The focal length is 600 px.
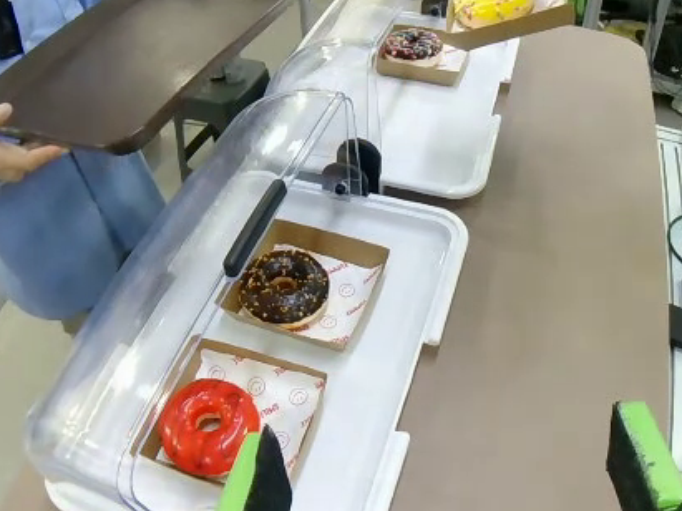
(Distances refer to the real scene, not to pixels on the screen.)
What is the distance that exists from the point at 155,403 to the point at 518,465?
323 mm

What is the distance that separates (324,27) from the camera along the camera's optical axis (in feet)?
2.287

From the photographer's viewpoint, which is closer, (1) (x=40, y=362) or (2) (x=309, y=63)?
(2) (x=309, y=63)

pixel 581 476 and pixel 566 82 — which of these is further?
pixel 566 82

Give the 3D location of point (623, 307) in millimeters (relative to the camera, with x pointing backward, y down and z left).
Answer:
(-611, 58, -310)

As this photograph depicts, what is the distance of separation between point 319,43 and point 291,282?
0.268 m

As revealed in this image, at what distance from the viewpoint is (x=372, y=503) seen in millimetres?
468

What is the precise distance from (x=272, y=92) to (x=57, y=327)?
1.351 m

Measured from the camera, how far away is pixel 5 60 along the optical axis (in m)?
0.561

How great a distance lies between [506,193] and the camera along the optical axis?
28.98 inches

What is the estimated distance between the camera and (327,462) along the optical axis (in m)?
0.511

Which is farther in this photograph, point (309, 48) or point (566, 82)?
point (566, 82)

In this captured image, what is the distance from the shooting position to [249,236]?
1.398ft

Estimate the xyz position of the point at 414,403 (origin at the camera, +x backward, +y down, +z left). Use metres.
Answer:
(-0.554, 0.140, -0.068)

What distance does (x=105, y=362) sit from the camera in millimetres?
399

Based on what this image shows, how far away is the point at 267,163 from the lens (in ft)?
1.640

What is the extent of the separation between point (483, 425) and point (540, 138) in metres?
0.448

